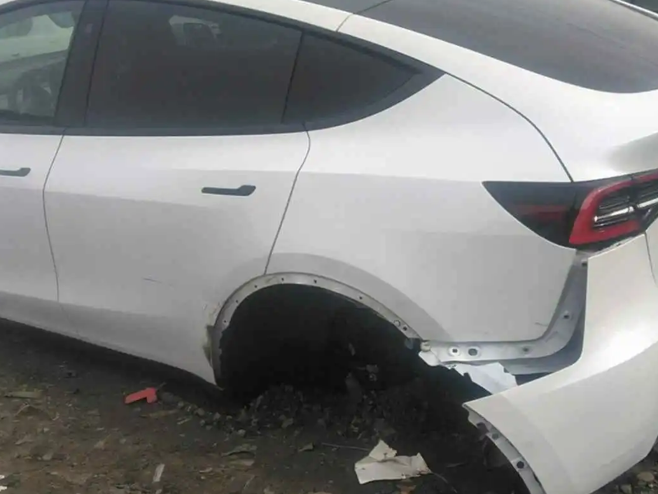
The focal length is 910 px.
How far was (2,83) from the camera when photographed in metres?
3.75

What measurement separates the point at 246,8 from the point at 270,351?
43.7 inches

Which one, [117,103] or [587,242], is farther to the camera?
[117,103]

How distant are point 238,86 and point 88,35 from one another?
0.77 meters

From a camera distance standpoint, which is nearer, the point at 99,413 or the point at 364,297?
the point at 364,297

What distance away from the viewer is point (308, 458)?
313cm

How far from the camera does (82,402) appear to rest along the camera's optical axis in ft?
12.1

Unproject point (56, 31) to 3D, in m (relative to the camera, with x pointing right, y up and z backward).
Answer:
(-1.05, 0.83, -3.49)

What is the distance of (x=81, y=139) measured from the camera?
128 inches

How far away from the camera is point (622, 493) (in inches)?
113

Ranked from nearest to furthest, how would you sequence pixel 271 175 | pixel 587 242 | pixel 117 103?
pixel 587 242
pixel 271 175
pixel 117 103

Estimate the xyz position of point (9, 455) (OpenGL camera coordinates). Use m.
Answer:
(-1.21, -0.79, -3.35)

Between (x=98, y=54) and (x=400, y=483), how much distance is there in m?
1.85

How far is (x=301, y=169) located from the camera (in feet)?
8.76

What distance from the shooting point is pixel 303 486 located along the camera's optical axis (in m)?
2.99

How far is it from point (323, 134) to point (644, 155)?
2.93 feet

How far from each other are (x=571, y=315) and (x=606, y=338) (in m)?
0.12

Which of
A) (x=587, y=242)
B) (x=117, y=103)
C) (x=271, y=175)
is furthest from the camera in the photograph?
(x=117, y=103)

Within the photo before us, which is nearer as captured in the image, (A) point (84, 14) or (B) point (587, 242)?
(B) point (587, 242)

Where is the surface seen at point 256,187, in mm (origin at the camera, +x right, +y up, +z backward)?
(-220, 178, -2745)

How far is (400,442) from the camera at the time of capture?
306 centimetres

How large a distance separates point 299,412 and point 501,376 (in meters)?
1.16

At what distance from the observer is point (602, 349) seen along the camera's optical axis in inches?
92.1
